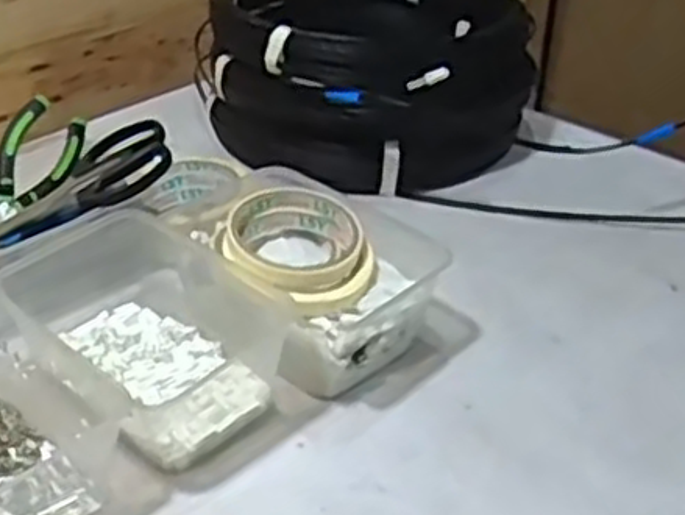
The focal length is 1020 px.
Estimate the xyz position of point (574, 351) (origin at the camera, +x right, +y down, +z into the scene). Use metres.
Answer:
(0.150, 0.062, 0.683)

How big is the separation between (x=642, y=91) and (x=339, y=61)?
2.839 ft

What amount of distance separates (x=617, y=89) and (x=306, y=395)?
1.082 m

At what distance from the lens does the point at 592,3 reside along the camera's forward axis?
1.572m

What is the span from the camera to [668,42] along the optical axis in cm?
149.7

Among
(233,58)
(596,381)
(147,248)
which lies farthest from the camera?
(233,58)

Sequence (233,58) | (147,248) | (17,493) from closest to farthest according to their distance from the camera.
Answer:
(17,493) < (147,248) < (233,58)

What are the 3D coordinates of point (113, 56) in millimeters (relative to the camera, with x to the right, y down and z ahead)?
(-249, -217, 1098)

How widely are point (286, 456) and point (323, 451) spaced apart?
0.023 m

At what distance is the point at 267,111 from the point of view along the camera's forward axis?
0.853 m

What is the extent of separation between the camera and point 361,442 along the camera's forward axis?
61.0cm

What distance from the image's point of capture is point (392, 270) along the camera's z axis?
68.3 cm

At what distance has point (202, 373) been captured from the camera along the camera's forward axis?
0.619 m

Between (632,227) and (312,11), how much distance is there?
406 mm

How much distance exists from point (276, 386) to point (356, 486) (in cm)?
10.0

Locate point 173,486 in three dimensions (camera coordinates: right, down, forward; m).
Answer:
(-0.096, 0.130, 0.571)

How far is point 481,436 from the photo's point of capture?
620 millimetres

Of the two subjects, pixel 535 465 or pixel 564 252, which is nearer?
pixel 535 465

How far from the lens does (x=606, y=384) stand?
65.3 centimetres

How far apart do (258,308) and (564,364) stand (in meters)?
0.200

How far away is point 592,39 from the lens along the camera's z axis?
1.586m

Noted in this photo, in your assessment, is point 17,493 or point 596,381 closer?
point 17,493

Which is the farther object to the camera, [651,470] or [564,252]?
[564,252]
